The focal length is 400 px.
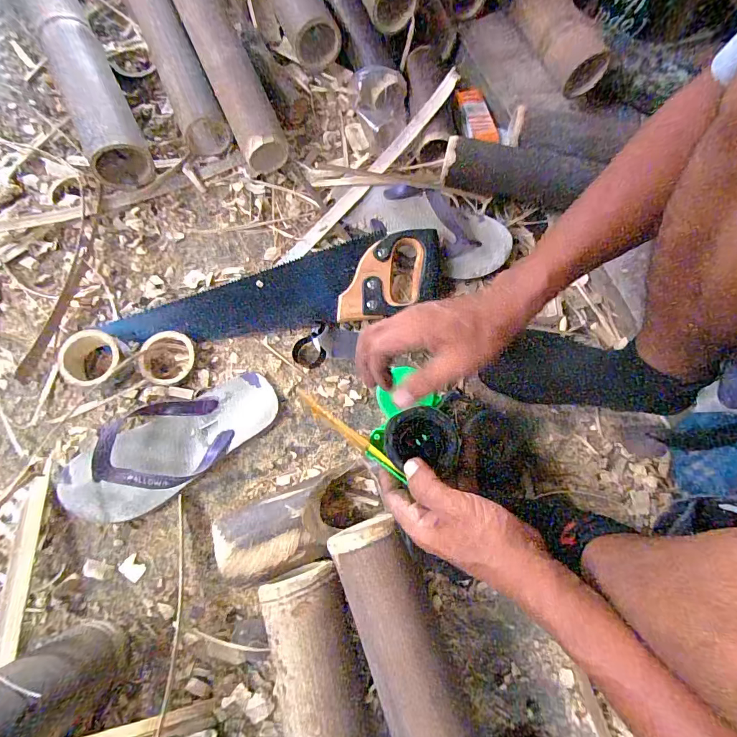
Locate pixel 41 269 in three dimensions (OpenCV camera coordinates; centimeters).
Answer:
(-43.3, -13.2, 53.1)

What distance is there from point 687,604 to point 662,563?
1.81 inches

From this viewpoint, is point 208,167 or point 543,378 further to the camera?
point 208,167

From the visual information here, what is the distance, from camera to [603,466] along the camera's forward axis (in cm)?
49.6

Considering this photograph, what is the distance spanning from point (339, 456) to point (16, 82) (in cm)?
74.3

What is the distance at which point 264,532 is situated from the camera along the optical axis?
1.333 feet

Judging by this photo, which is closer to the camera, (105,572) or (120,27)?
(105,572)

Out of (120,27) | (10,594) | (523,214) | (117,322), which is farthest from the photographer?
(120,27)

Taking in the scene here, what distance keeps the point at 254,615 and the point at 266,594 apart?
7.7 centimetres

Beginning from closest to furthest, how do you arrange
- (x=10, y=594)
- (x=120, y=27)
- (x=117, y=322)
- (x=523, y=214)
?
(x=10, y=594), (x=117, y=322), (x=523, y=214), (x=120, y=27)

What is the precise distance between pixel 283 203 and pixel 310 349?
0.23 m

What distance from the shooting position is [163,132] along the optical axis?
0.61m

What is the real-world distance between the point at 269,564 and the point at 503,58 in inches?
31.46

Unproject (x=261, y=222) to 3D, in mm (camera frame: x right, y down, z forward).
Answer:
(-152, -207, 570)

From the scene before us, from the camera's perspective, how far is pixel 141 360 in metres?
0.49

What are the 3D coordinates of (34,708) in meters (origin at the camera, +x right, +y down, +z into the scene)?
(-0.253, 0.258, 0.304)

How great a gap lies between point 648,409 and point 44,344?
74.8 centimetres

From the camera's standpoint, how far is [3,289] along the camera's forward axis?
51.4cm

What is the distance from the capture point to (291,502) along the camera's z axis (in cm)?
42.5

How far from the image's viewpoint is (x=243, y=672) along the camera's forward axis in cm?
42.3

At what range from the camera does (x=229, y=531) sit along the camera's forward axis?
0.41m

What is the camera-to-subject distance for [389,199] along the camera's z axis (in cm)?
56.1

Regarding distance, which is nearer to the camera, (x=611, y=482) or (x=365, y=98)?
(x=611, y=482)
